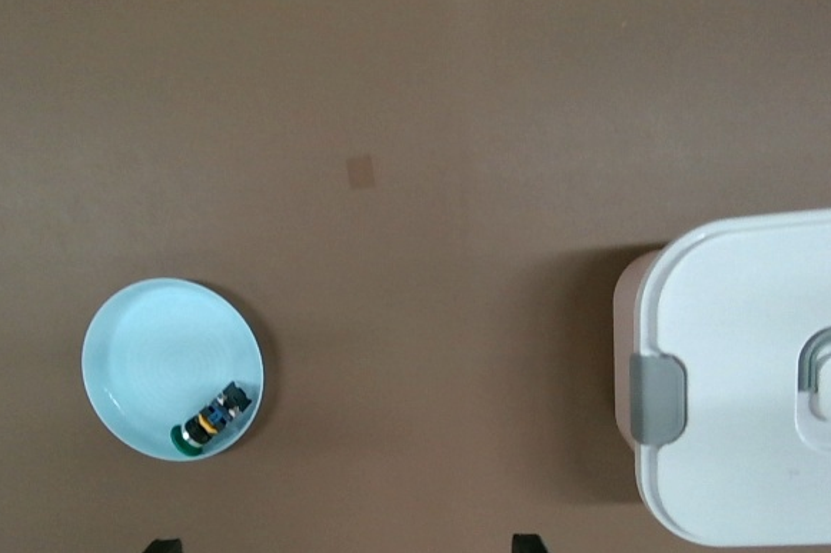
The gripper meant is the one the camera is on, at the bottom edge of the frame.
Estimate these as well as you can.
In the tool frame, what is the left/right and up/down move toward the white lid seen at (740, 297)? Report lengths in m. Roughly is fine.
Right 0.25m, up 0.07m
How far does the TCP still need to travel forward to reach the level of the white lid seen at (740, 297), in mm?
210mm
